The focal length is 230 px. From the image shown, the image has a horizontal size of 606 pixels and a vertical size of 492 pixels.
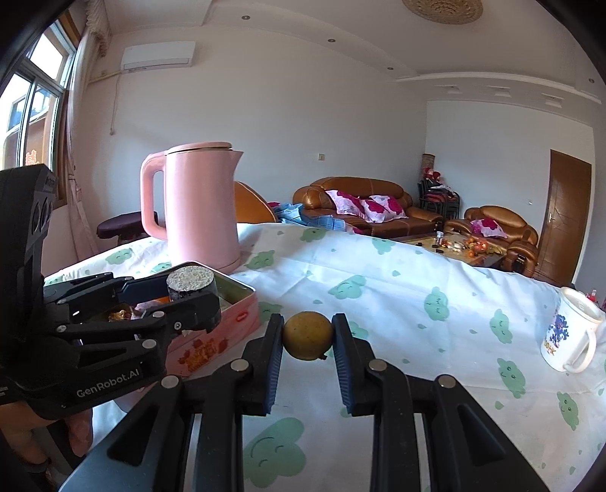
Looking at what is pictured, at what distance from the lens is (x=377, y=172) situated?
3386mm

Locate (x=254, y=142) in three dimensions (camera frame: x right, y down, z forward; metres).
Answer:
(-0.576, -1.336, 2.330)

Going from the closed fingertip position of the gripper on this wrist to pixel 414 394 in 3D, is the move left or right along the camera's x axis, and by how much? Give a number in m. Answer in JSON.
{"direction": "right", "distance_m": 0.036}

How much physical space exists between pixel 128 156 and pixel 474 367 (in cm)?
270.6

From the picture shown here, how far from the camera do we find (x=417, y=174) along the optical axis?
394.3cm

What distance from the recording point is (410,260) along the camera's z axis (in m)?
0.37

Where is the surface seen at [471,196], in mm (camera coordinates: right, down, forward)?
(2948, -1139, 3265)

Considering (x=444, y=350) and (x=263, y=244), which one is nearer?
(x=444, y=350)

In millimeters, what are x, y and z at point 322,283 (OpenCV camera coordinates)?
(27, 37, 380)

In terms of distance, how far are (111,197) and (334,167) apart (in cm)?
276.8

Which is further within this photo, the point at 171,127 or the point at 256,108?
the point at 256,108

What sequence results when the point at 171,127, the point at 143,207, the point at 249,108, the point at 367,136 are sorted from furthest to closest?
the point at 367,136 > the point at 249,108 > the point at 171,127 > the point at 143,207

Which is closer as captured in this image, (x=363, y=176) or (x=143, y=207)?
(x=143, y=207)

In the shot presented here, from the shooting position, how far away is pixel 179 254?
1.202ft

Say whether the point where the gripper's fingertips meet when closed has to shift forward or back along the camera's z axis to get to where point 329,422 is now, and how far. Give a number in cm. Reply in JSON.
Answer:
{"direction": "forward", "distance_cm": 2.6}

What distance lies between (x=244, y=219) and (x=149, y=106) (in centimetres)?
184.9

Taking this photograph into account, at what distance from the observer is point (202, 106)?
73.48 inches

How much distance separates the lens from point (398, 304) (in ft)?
1.06

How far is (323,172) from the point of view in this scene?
292.1cm

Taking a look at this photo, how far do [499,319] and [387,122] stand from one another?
3.92 m

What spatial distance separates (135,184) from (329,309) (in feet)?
8.00

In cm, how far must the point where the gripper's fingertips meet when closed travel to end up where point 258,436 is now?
10.7

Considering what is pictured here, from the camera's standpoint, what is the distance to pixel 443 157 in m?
3.58

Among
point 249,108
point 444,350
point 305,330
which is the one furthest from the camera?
point 249,108

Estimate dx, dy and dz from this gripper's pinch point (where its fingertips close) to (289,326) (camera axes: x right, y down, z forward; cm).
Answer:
(-0.9, -0.5, -2.1)

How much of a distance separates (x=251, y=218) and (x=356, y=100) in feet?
9.17

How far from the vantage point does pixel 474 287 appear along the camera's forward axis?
1.008 ft
